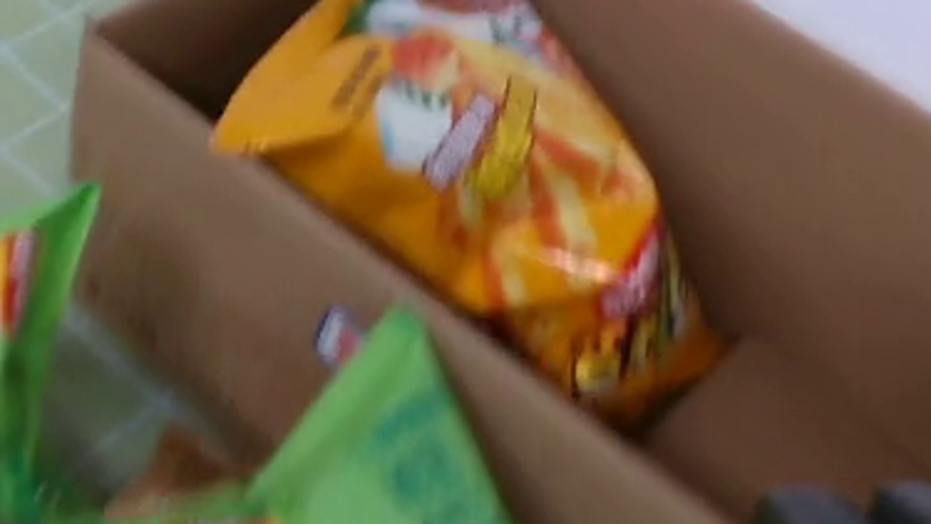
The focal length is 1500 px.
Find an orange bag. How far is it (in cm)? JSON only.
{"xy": [420, 103], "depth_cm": 50.9}
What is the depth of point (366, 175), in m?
0.504
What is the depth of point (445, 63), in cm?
51.9
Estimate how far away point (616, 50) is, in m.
0.599
